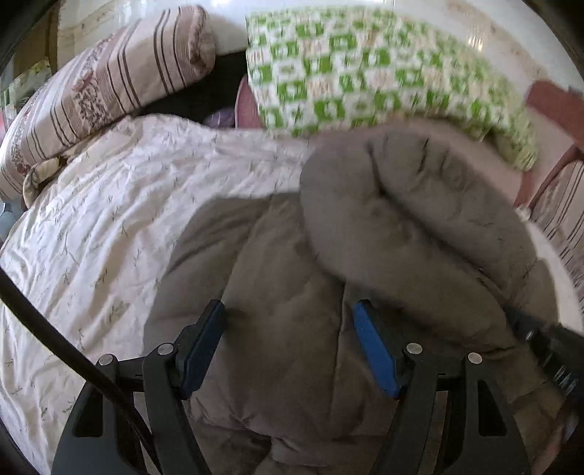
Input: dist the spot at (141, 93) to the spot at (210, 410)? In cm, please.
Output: 50.7 cm
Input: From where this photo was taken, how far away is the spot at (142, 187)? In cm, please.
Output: 27.5 cm
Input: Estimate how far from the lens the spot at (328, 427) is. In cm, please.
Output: 8.2 cm
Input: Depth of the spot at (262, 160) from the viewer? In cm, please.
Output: 35.3 cm
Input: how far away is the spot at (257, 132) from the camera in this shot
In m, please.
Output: 0.356 m
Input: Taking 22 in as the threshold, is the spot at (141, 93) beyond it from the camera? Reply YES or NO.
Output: NO
